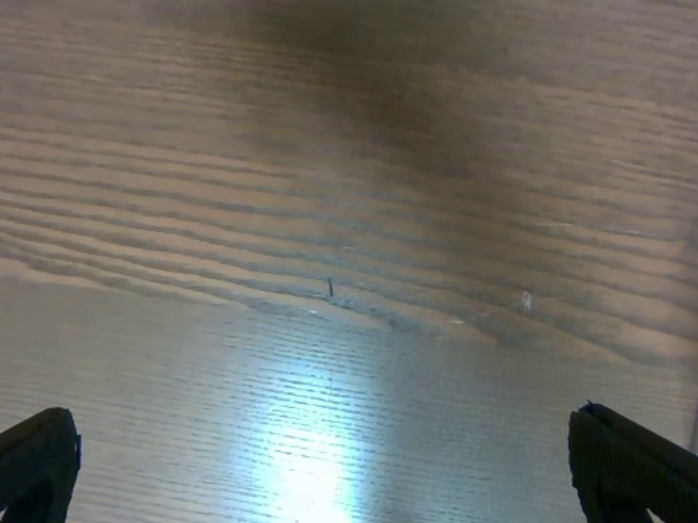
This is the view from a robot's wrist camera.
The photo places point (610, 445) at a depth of 3.0 inches.
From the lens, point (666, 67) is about 9.8 inches away.
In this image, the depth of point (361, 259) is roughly 10.2 inches.
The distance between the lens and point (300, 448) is 10.7 inches.
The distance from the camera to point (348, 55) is 9.8 inches.
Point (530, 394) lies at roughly 10.6 inches from the camera.
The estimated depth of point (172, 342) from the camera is 10.5 inches.
